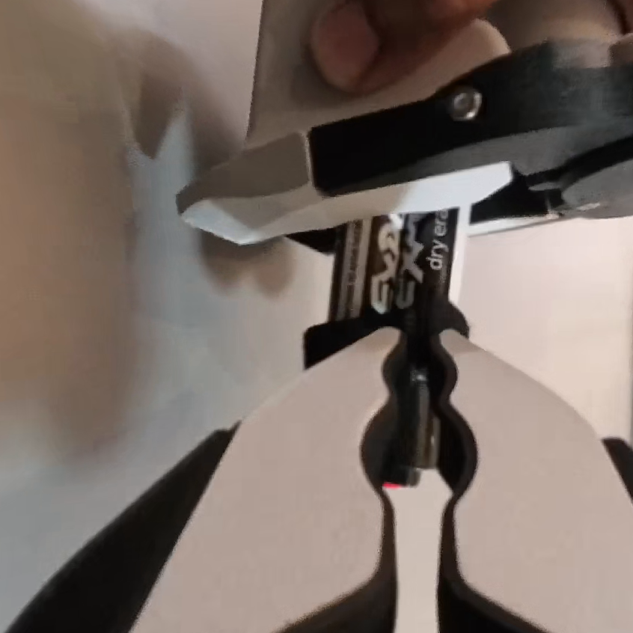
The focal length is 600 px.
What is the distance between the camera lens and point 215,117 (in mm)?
204

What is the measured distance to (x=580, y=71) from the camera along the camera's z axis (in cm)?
10.3

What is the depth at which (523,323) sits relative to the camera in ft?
1.075

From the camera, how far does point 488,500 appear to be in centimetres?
8.0

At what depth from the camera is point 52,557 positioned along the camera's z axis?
0.536 feet

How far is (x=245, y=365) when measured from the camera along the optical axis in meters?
0.205

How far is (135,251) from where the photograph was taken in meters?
0.184
